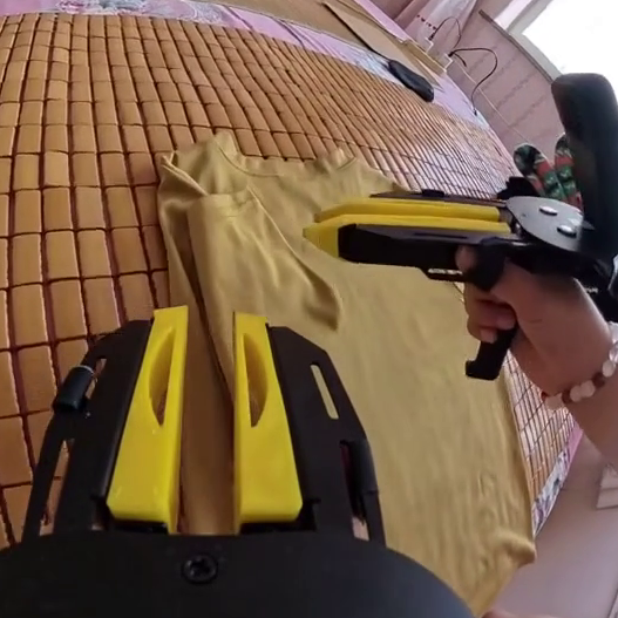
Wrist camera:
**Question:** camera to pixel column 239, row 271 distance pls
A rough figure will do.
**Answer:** 256 millimetres.

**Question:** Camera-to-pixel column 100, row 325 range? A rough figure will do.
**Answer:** 182 millimetres.

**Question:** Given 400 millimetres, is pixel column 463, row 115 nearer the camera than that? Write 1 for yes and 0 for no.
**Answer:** 0

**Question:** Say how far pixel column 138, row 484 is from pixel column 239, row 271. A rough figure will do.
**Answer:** 211 millimetres.

